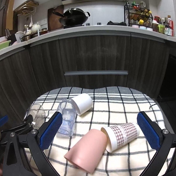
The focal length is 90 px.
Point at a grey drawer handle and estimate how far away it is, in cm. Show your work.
Position in the image: (96, 73)
Endpoints: (64, 73), (128, 72)
Size in pixels = √((128 - 64)² + (73 - 72)²) = 64 px
Real size ≈ 58.5 cm
Distance from the camera = focal length × real size / size in pixels = 90 × 58.5 / 64 = 82.3 cm
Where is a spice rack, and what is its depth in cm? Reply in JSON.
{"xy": [139, 16], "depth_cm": 78.9}
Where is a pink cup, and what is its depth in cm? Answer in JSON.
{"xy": [86, 146], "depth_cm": 15.9}
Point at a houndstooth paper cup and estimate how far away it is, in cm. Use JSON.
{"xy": [121, 135], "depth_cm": 18.6}
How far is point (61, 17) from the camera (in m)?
0.61
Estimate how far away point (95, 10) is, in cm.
88.9
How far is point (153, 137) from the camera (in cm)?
6.3
